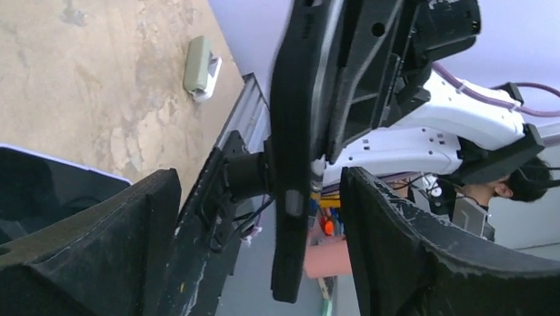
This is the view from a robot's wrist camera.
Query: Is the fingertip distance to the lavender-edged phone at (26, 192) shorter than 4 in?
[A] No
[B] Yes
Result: A
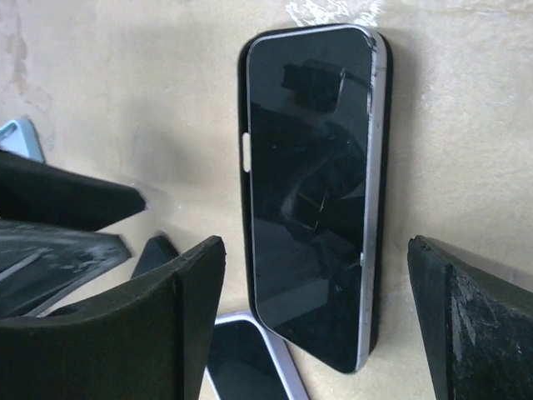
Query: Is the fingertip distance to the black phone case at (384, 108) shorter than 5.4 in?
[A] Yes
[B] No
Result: A
